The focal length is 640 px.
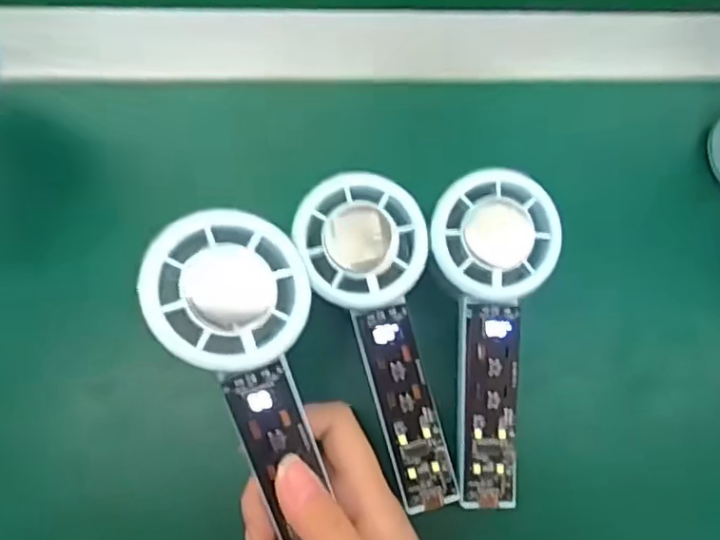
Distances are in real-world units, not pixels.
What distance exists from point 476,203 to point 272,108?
0.21 m

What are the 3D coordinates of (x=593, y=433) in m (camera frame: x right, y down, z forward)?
(0.212, 0.150, 0.541)

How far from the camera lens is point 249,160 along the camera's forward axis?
0.45 m

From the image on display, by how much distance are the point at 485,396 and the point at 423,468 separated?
0.04m

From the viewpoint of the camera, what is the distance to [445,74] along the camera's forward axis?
43.5 cm

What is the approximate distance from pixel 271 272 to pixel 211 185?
220 millimetres

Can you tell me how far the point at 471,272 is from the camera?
27.9 cm

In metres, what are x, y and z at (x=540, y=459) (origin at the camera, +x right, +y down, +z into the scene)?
(0.175, 0.184, 0.578)

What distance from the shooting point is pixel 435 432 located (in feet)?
0.93

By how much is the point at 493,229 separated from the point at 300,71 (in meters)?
0.23

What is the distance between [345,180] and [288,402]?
10.0 cm

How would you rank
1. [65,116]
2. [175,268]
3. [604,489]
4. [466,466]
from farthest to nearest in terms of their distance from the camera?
1. [604,489]
2. [65,116]
3. [466,466]
4. [175,268]

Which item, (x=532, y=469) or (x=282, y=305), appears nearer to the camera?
(x=282, y=305)

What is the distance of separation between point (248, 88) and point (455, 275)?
0.23 meters

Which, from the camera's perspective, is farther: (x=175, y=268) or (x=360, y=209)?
(x=360, y=209)

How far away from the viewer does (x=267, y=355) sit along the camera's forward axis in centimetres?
24.4

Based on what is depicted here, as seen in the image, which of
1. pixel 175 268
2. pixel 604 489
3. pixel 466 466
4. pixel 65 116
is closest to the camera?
pixel 175 268

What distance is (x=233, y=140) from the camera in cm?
45.0

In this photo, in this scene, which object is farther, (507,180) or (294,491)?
(507,180)

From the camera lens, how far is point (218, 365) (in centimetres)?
23.8

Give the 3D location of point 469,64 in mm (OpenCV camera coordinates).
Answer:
(74, -132, 427)

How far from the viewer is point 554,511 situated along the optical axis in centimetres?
57.3

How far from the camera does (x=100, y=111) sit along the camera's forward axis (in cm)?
41.7
